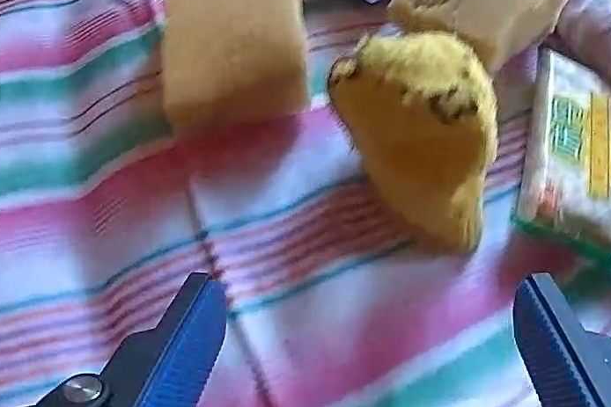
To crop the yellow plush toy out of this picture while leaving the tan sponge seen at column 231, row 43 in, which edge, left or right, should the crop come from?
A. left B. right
B. right
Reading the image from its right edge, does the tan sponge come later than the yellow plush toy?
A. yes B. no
A. yes
